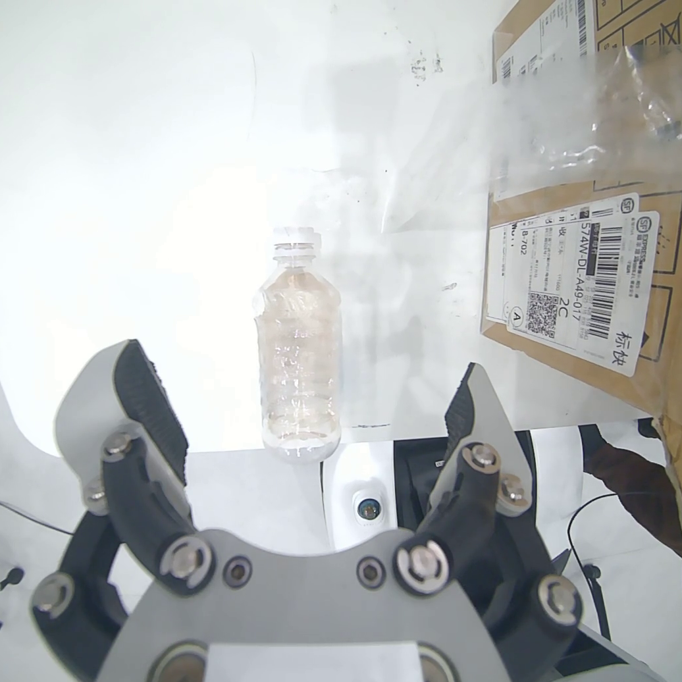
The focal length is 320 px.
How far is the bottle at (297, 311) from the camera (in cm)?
24.8
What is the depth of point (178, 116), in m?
0.231
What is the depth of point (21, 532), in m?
1.065
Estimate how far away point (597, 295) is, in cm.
15.5
